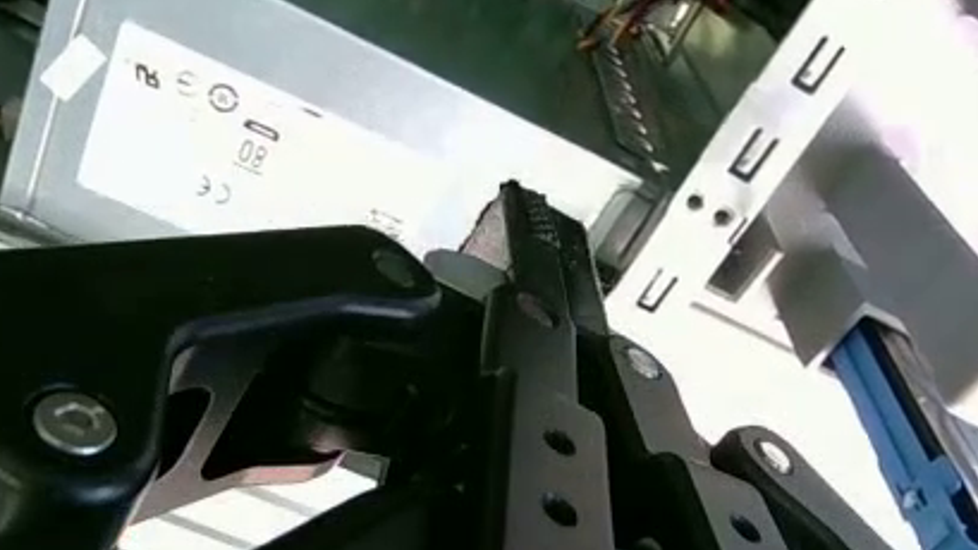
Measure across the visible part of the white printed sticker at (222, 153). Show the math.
Actual size ≈ 8.0 cm
Edges: (100, 101), (425, 241)
Size in pixels = √((425 - 100)² + (241 - 101)²) = 354 px
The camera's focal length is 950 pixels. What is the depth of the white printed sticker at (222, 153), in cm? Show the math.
Distance = focal length × actual size / size in pixels = 950 × 8.0 / 354 = 21.5 cm
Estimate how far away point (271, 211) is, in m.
0.22
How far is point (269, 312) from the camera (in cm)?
10.0
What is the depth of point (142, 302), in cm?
9.3
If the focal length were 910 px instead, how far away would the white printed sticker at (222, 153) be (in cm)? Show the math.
Distance = focal length × actual size / size in pixels = 910 × 8.0 / 354 = 20.6 cm
